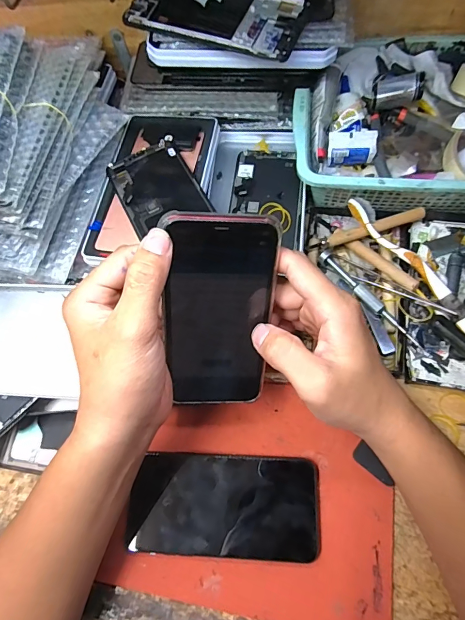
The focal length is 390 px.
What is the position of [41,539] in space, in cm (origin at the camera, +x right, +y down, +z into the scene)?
(-12.1, 14.6, 24.7)

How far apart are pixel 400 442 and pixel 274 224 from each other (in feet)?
0.529

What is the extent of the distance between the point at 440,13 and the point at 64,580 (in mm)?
585

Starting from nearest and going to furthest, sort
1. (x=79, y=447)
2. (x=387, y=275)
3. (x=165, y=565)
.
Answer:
(x=79, y=447) → (x=165, y=565) → (x=387, y=275)

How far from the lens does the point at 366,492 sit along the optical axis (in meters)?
0.320

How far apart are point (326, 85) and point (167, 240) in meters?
0.280

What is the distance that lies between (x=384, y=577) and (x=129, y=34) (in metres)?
0.580

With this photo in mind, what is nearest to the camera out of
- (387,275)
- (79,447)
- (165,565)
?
(79,447)

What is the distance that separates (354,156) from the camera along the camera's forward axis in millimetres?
393

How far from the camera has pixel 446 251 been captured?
1.276ft

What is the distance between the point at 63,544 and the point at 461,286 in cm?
39.9

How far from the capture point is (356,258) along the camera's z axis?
1.320 feet

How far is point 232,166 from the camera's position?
420 mm

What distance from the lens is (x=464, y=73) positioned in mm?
388

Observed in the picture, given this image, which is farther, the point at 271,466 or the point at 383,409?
the point at 271,466

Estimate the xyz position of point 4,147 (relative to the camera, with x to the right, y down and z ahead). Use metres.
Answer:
(-0.179, -0.127, 0.305)

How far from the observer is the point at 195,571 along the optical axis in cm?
30.9

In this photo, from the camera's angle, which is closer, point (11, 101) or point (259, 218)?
point (259, 218)

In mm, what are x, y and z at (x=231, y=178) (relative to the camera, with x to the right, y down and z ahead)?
(-1, -141, 414)

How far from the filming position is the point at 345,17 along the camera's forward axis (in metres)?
0.337

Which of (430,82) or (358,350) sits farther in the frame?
(430,82)

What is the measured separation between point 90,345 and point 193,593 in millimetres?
221

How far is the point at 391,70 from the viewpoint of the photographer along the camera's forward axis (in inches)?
16.19
